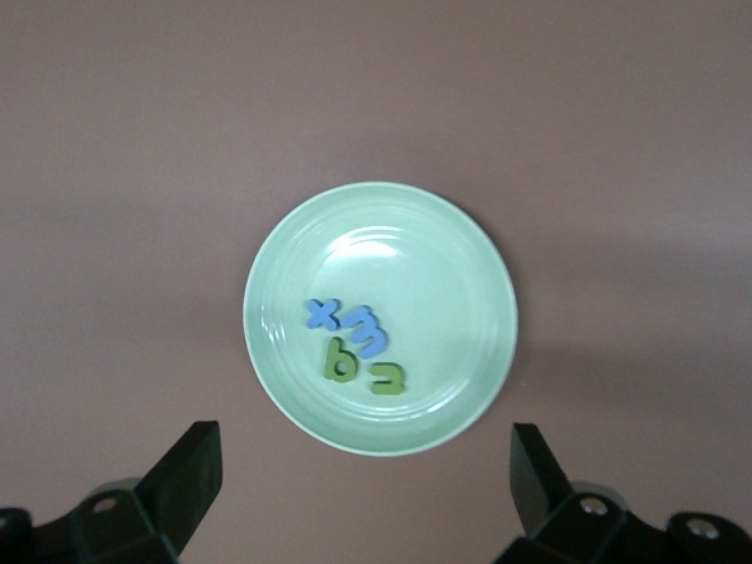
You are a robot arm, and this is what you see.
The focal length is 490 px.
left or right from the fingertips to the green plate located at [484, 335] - Right
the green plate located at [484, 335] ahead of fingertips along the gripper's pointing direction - 20 cm
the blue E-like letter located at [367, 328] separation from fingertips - 21 cm
